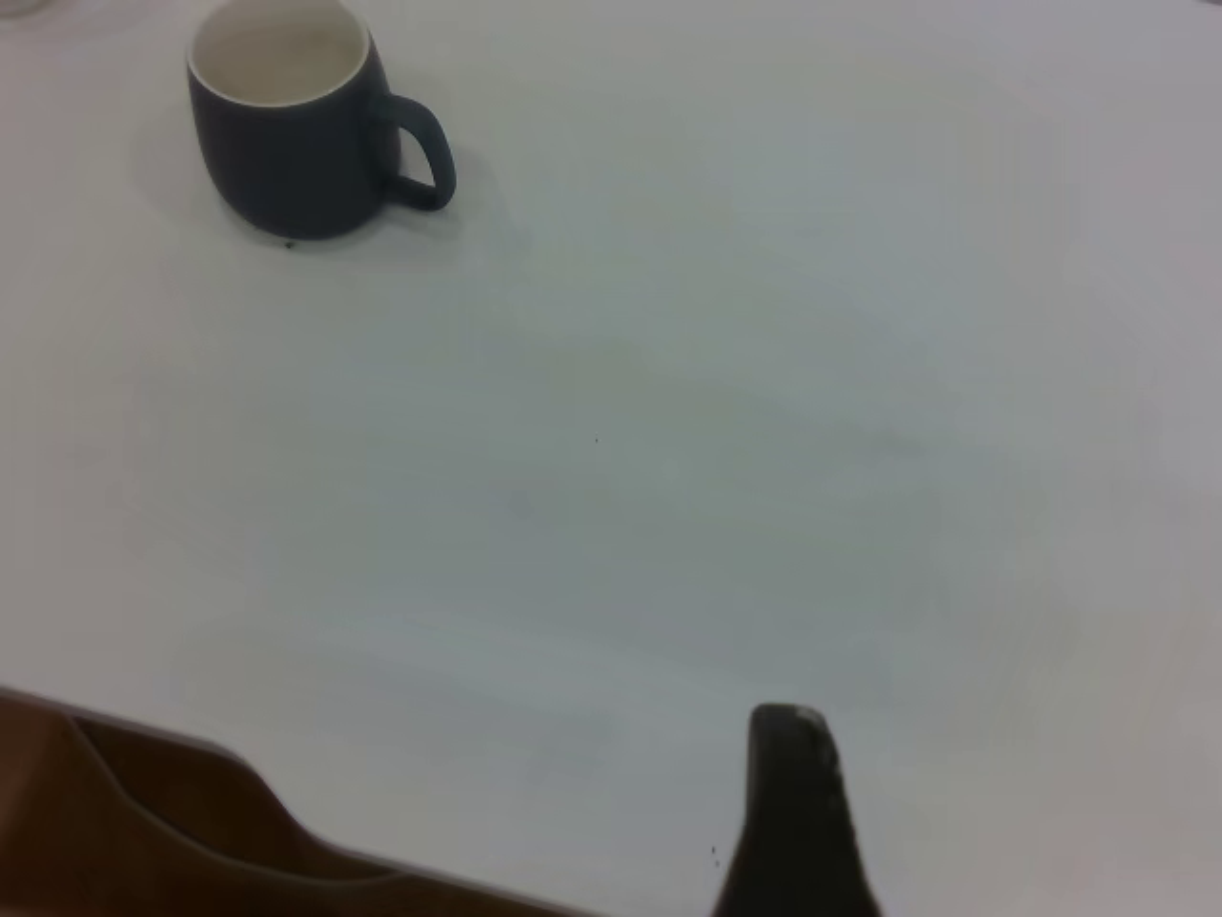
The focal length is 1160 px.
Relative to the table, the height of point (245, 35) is 7.1 cm.
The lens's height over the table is 45.6 cm.
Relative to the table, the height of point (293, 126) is 7.7 cm.
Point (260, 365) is 0.0 cm above the table.
